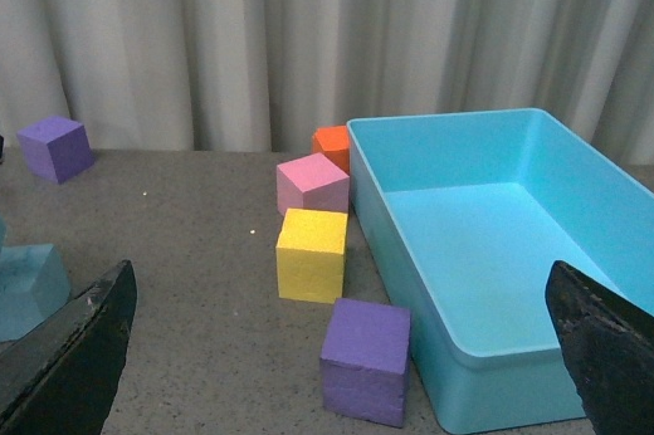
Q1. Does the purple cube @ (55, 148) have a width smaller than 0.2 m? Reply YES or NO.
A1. YES

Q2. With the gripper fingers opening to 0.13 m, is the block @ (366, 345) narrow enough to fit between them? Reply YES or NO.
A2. YES

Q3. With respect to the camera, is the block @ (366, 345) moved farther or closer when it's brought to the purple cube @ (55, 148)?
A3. farther

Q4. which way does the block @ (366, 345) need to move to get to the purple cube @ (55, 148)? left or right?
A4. left

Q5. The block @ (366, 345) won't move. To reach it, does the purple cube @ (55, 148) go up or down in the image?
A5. down

